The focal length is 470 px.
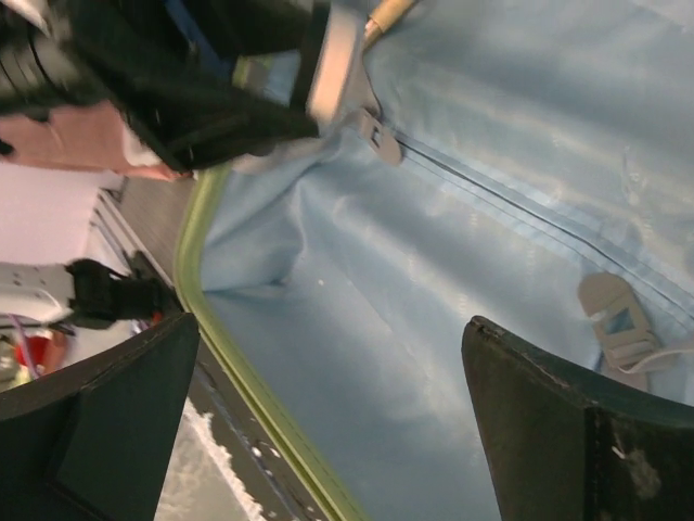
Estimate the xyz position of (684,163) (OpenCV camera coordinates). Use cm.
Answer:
(19.2, -5.5, 27.0)

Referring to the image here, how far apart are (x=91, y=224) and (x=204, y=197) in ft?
2.027

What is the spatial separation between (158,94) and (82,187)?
30.60 inches

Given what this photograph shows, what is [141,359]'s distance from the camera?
105mm

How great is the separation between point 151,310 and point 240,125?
0.522 meters

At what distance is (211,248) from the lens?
45.7cm

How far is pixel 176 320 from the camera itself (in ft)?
0.435

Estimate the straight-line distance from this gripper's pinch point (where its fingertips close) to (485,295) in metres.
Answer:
0.228

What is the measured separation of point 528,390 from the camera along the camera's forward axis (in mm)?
98

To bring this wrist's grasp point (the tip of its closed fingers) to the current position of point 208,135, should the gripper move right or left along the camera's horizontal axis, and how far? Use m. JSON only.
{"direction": "left", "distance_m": 0.067}

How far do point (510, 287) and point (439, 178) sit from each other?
0.360 ft

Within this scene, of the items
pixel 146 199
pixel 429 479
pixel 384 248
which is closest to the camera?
pixel 429 479

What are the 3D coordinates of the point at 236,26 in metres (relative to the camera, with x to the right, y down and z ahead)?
(-0.065, -0.138, 0.275)

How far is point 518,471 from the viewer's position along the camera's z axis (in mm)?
104

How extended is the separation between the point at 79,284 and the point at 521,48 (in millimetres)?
575

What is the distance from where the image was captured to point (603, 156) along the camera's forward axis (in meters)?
0.298

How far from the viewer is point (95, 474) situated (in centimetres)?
8.5

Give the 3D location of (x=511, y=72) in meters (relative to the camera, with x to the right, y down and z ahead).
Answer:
(0.122, -0.140, 0.351)

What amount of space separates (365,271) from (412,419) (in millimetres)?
135

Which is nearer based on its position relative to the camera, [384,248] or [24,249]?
[384,248]

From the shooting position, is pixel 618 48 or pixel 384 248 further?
pixel 384 248

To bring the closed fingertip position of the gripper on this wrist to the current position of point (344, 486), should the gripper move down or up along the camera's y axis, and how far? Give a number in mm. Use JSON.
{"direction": "down", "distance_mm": 136}

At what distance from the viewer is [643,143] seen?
0.934ft

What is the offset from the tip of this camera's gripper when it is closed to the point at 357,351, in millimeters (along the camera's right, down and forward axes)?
(16, 65, 291)

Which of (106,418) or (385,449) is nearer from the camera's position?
(106,418)

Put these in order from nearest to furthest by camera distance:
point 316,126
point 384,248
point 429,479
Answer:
point 316,126
point 429,479
point 384,248

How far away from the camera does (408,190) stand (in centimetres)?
41.3
